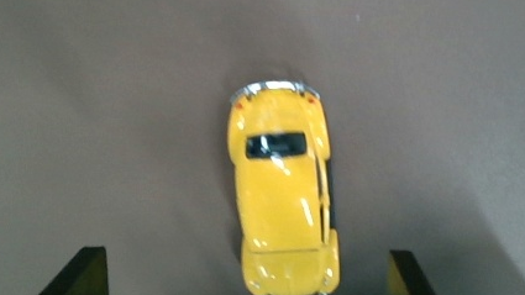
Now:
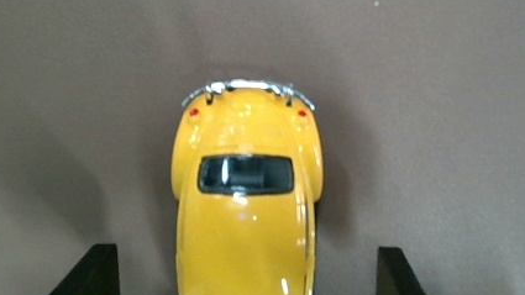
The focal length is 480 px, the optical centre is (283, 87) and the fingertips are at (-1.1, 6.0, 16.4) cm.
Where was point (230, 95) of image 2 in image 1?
[262, 93]
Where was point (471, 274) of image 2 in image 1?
[448, 201]
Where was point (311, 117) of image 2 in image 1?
[318, 102]
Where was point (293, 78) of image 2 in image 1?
[302, 69]
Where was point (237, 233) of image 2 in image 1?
[274, 183]
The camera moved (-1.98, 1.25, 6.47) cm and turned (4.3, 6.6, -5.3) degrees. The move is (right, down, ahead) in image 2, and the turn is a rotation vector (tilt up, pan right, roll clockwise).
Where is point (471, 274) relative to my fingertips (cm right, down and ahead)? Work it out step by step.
In image 1: (448, 201)
Lens distortion: small
Without the rotation = (448, 201) rotated by (-4.3, -6.6, 5.3) degrees = (379, 248)
Shift in x = 379 - 471 = -92 px
Pixels from centre = 379 - 283 = 96 px
Depth = (focal length * move right - pixels from centre * move ahead) / shift = (480 * (-1.98) - 96 * 6.47) / (-92) = (-950.4 - 621.12) / (-92) = -1571.52 / (-92) = 17.1 cm
Right of the camera ~ 6.8 cm
Down from the camera ~ 6.8 cm
Offset = (right, down, depth) - fingertips = (6.8, 6.8, 17.1) - (-1.1, 6.0, 16.4) = (7.9, 0.8, 0.7) cm
Is that point where the fingertips would close? no
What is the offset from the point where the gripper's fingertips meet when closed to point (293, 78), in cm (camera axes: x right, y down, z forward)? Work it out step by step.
In image 1: (302, 69)
Lens distortion: small
Without the rotation = (302, 69) rotated by (-4.3, -6.6, 5.3) degrees = (247, 104)
Shift in x = 247 - 293 = -46 px
Pixels from centre = 247 - 283 = -36 px
Depth = (focal length * move right - pixels from centre * move ahead) / shift = (480 * (-1.98) - (-36) * 6.47) / (-46) = (-950.4 - (-232.92)) / (-46) = -717.48 / (-46) = 15.6 cm
Right of the camera = (x - centre x) * depth / focal length = (293 - 283) * 15.6 / 480 = 0.3 cm
Down from the camera = (y - centre y) * depth / focal length = (78 - 87) * 15.6 / 480 = -0.3 cm
Offset = (right, down, depth) - fingertips = (0.3, -0.3, 15.6) - (-1.1, 6.0, 16.4) = (1.4, -6.3, -0.8) cm
Is that point where the fingertips would close? no
